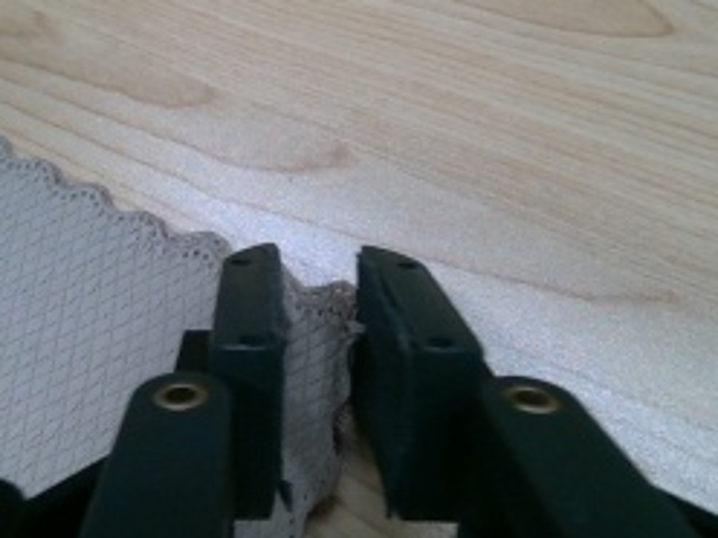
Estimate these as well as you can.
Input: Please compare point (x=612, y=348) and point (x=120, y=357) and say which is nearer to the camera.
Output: point (x=120, y=357)
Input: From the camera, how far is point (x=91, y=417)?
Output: 9 cm
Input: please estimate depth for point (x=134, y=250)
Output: 10 cm
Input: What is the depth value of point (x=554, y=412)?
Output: 7 cm
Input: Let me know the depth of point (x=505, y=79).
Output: 14 cm
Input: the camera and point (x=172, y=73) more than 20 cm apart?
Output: no
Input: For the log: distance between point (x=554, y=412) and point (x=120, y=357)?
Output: 6 cm
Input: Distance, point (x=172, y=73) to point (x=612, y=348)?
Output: 11 cm
